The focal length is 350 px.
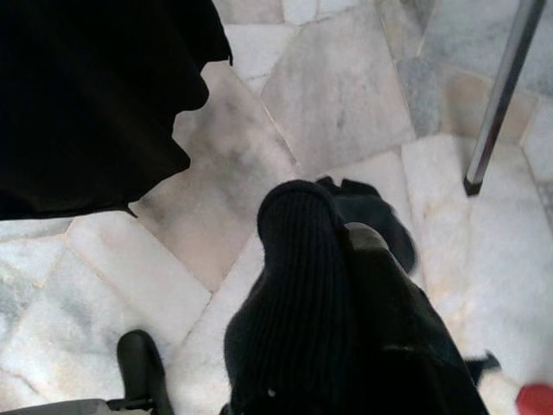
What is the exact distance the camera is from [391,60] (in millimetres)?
690

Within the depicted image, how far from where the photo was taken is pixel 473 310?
0.62 meters

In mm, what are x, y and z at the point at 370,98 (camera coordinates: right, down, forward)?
(183, -204, 681)

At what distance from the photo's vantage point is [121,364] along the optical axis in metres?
0.58

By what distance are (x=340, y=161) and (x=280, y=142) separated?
0.12 meters

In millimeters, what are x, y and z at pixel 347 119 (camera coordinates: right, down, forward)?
(138, -162, 677)

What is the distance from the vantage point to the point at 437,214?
2.121ft

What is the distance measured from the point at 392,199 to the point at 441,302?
0.21 m

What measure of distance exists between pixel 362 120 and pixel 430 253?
283mm

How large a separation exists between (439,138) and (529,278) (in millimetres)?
302

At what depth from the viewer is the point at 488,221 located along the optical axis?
0.64 meters

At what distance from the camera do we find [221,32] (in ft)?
1.84

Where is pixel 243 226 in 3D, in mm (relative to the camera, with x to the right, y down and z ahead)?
(-64, 46, 650)

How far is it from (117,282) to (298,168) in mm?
400

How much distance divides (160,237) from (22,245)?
0.867ft

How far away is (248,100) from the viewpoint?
2.257 ft

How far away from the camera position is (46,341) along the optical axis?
24.73 inches

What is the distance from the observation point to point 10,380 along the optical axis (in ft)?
2.04
